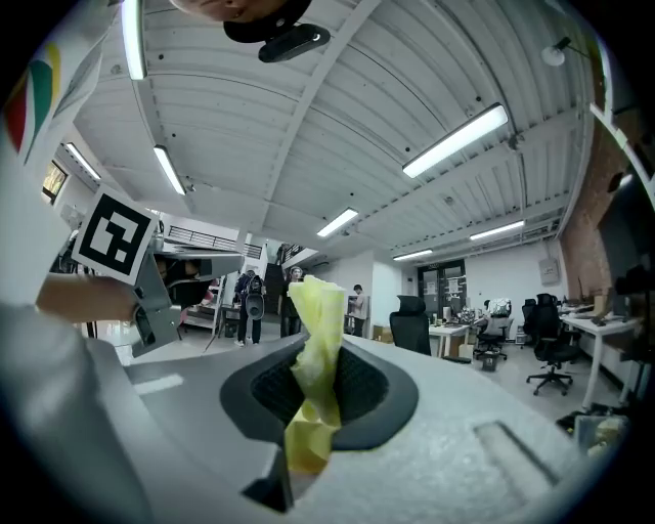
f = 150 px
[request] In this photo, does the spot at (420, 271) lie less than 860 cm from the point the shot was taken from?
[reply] yes
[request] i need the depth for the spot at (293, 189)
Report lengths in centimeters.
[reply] 255.4 cm
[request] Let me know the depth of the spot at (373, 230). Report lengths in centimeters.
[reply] 373.7 cm
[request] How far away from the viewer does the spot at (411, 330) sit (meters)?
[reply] 1.106 m
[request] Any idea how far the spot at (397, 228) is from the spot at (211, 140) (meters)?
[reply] 3.943 m
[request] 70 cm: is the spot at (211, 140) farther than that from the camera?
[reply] yes
